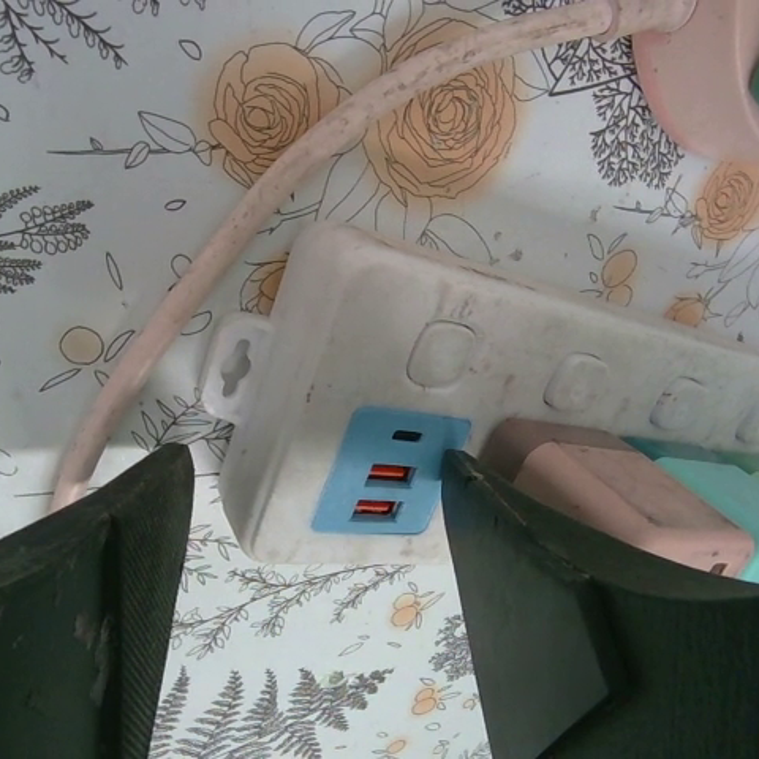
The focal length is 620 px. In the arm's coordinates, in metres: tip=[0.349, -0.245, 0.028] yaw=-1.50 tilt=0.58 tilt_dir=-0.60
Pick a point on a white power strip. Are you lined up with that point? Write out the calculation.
White power strip: pixel (380, 323)
Spot straight below the gripper: (313, 458)
Gap right in the picture ≈ 0.010 m
Gap up in the picture ≈ 0.036 m
Picture right, in the arm's axes = (cos(yaw), sin(yaw)) = (cos(-1.50), sin(-1.50)) = (0.071, -0.997)
Picture up, in the arm's axes = (-sin(yaw), cos(yaw)) = (0.997, 0.071)
Move = gap right × picture right + gap up × picture up = 0.010 × (0.071, -0.997) + 0.036 × (0.997, 0.071) = (0.037, -0.007) m
Target = tip + move = (0.349, -0.245) + (0.037, -0.007) = (0.386, -0.252) m
Distance to move = √(0.037² + (-0.007)²) = 0.038 m
Lined up (within 0.02 m)? 0.038 ≥ 0.02, so no
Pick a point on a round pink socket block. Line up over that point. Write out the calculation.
Round pink socket block: pixel (696, 70)
Spot straight below the gripper: (313, 458)
Gap right in the picture ≈ 0.092 m
Gap up in the picture ≈ 0.084 m
Picture right, in the arm's axes = (cos(yaw), sin(yaw)) = (cos(-1.50), sin(-1.50)) = (0.071, -0.997)
Picture up, in the arm's axes = (-sin(yaw), cos(yaw)) = (0.997, 0.071)
Move = gap right × picture right + gap up × picture up = 0.092 × (0.071, -0.997) + 0.084 × (0.997, 0.071) = (0.090, -0.086) m
Target = tip + move = (0.349, -0.245) + (0.090, -0.086) = (0.439, -0.331) m
Distance to move = √(0.090² + (-0.086)²) = 0.124 m
Lined up before the move (within 0.02 m)? 0.124 ≥ 0.02, so no
